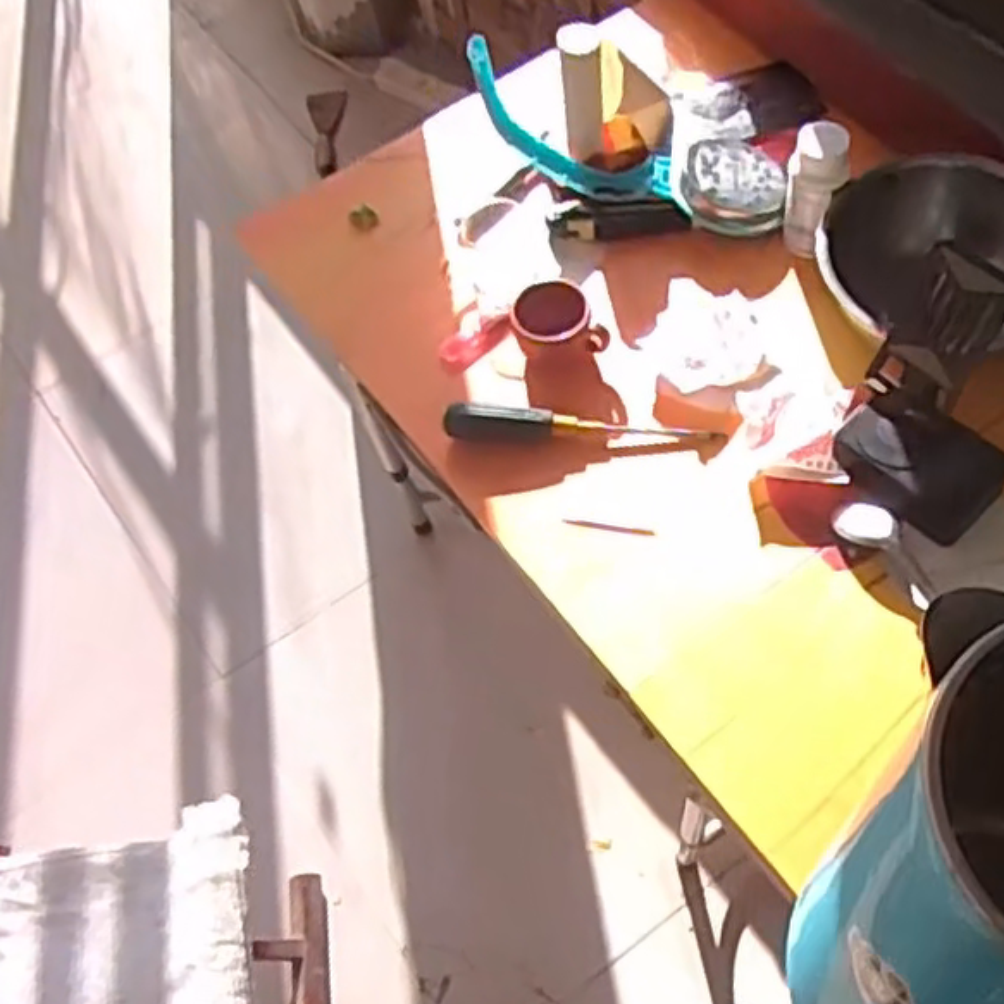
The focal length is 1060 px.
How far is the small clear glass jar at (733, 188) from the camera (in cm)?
93.5
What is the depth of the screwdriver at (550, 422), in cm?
84.9
